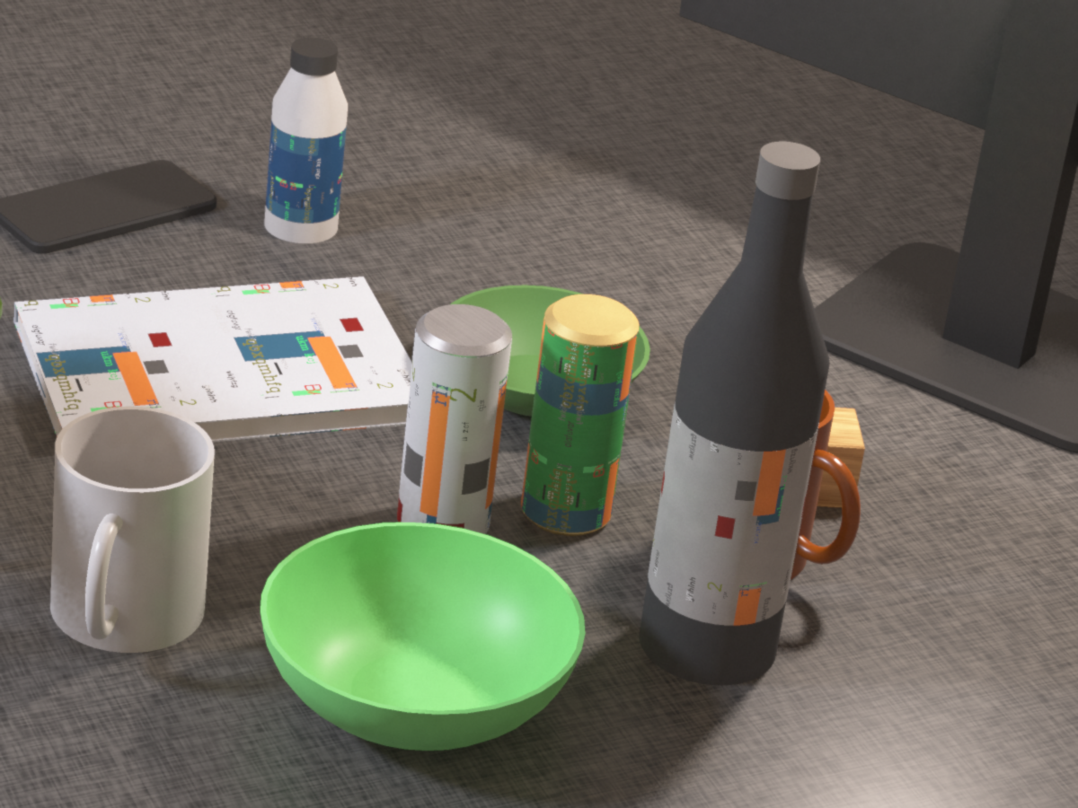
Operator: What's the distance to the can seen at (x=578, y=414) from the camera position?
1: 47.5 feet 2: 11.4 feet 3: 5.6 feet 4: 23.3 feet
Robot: 3
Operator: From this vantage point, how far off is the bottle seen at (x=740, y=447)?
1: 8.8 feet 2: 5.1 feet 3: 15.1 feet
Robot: 2
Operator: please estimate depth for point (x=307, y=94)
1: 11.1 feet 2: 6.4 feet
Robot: 2
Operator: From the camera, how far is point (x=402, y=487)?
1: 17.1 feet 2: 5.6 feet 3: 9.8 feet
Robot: 2
